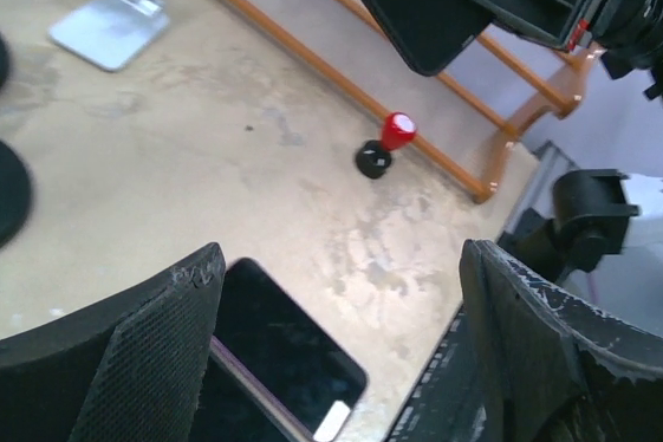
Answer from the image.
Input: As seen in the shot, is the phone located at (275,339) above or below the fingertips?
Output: below
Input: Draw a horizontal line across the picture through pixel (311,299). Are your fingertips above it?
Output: yes
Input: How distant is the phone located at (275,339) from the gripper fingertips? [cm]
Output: 27.2 cm
